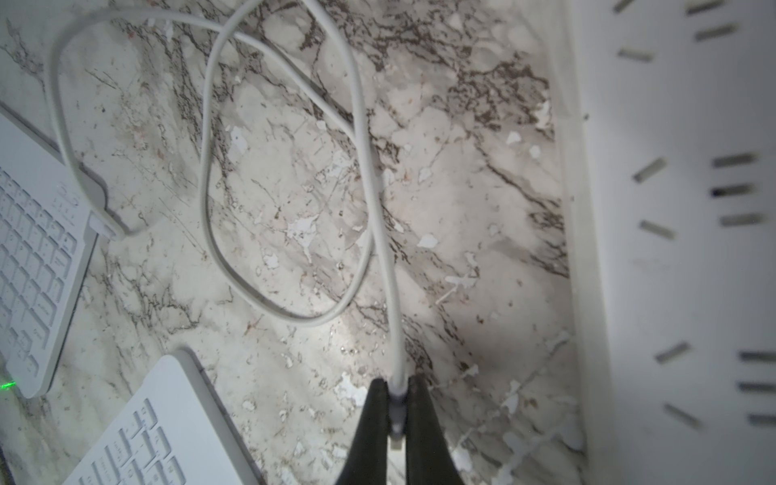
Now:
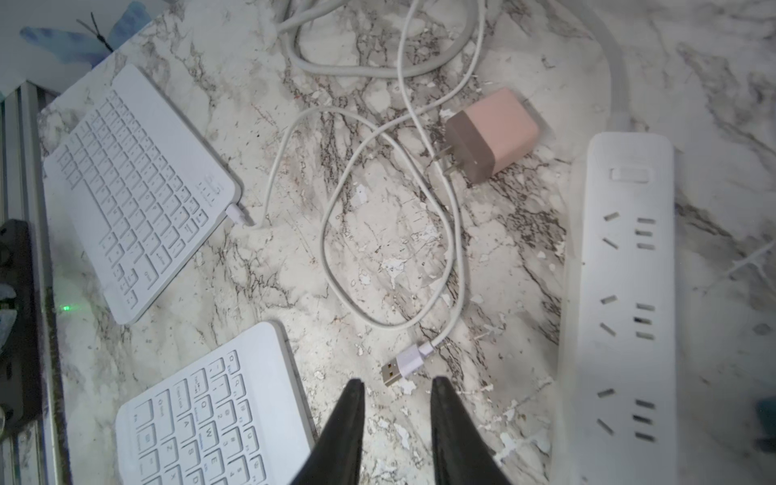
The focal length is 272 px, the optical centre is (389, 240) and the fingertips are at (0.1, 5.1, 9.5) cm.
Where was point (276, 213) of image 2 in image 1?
[149, 207]
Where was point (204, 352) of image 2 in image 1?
[119, 408]
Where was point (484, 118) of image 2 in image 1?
out of view
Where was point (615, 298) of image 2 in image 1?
[662, 163]
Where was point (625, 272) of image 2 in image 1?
[677, 102]
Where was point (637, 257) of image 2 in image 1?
[699, 60]
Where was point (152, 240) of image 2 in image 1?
[30, 289]
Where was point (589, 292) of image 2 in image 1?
[605, 168]
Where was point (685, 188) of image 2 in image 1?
out of view
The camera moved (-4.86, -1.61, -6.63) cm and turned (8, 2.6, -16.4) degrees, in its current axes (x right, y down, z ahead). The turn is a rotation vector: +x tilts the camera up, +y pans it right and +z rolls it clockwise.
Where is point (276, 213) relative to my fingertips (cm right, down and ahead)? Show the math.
Same point in image 1: (149, 207)
Lens distortion: small
With the camera's turn undone = (149, 207) rotated by (-8, -2.6, 16.4) degrees = (147, 175)
Disparity in x = 147 - 276 = -129 px
Pixels from centre = 147 - 389 = -242 px
Depth = (focal length × move right - pixels from centre × move ahead) / disparity = (272 × (-4.86) - (-242) × (-6.63)) / (-129) = (-1321.92 - 1604.46) / (-129) = -2926.38 / (-129) = 22.7 cm
Right of the camera = (x - centre x) × depth / focal length = (276 - 389) × 22.7 / 272 = -9.4 cm
Down from the camera = (y - centre y) × depth / focal length = (213 - 240) × 22.7 / 272 = -2.3 cm
Offset = (right, down, depth) - fingertips = (-9.4, -2.3, 22.7) - (0.1, 5.1, 9.5) = (-9.5, -7.4, 13.2) cm
Between the fingers? no
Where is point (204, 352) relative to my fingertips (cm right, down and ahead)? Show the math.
Same point in image 1: (119, 408)
Lens distortion: small
With the camera's turn undone = (119, 408) rotated by (-8, -2.6, 16.4) degrees = (20, 375)
Disparity in x = 20 - 204 = -184 px
Pixels from centre = 20 - 389 = -369 px
Depth = (focal length × move right - pixels from centre × move ahead) / disparity = (272 × (-4.86) - (-369) × (-6.63)) / (-184) = (-1321.92 - 2446.47) / (-184) = -3768.39 / (-184) = 20.5 cm
Right of the camera ≈ -14.1 cm
Down from the camera ≈ 7.9 cm
Offset = (right, down, depth) - fingertips = (-14.1, 7.9, 20.5) - (0.1, 5.1, 9.5) = (-14.2, 2.8, 11.0) cm
Between the fingers? no
